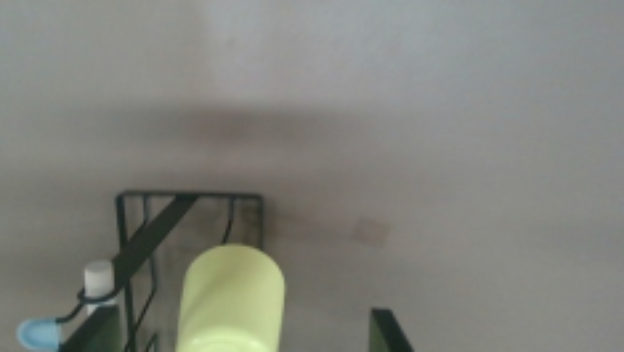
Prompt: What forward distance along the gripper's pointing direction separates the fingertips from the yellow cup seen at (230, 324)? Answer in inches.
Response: roughly 2.3 inches

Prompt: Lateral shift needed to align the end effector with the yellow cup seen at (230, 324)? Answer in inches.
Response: 0.5 inches to the left

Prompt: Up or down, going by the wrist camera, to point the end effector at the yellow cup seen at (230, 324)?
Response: down

